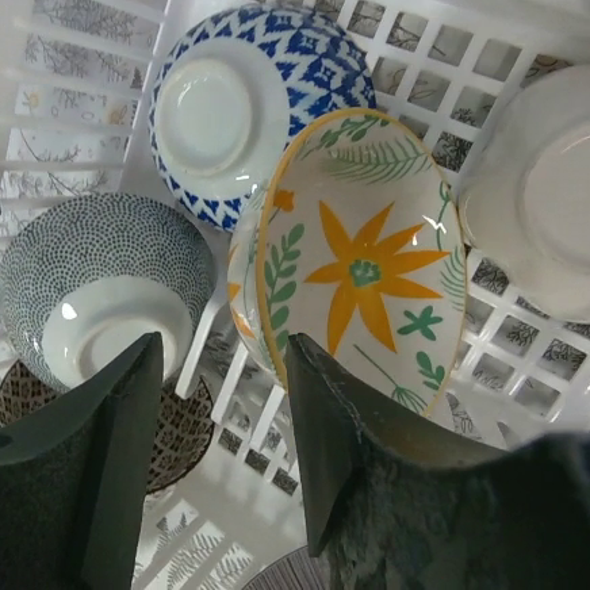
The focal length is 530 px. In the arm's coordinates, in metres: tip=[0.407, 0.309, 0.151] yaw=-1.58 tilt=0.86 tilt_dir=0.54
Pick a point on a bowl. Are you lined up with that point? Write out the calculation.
Bowl: at (259, 69)
Where the gripper would land if it went straight down: (300, 301)
Offset right in the picture ~ -0.033 m
Offset up in the picture ~ 0.089 m
Picture right, in the arm's axes = (cos(yaw), sin(yaw)) = (cos(-1.58), sin(-1.58)) = (-0.009, -1.000)
Picture up, in the arm's axes = (-sin(yaw), cos(yaw)) = (1.000, -0.009)
Move = offset right * picture right + offset up * picture up = -0.033 * (-0.009, -1.000) + 0.089 * (1.000, -0.009) = (0.089, 0.032) m
Target = tip + move = (0.407, 0.309) + (0.089, 0.032) = (0.496, 0.341) m
Distance to move = sqrt(0.089**2 + 0.032**2) = 0.095 m
Lined up (within 0.02 m)? 0.095 >= 0.02, so no
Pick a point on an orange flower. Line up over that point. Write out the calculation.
Orange flower: at (367, 268)
Where the gripper would land if it went straight down: (300, 301)
Offset right in the picture ~ 0.014 m
Offset up in the picture ~ 0.008 m
Picture right, in the arm's axes = (cos(yaw), sin(yaw)) = (cos(-1.58), sin(-1.58)) = (-0.009, -1.000)
Picture up, in the arm's axes = (-sin(yaw), cos(yaw)) = (1.000, -0.009)
Move = offset right * picture right + offset up * picture up = 0.014 * (-0.009, -1.000) + 0.008 * (1.000, -0.009) = (0.008, -0.014) m
Target = tip + move = (0.407, 0.309) + (0.008, -0.014) = (0.415, 0.295) m
Distance to move = sqrt(0.008**2 + (-0.014)**2) = 0.016 m
Lined up before the move (within 0.02 m)? 0.016 < 0.02, so yes
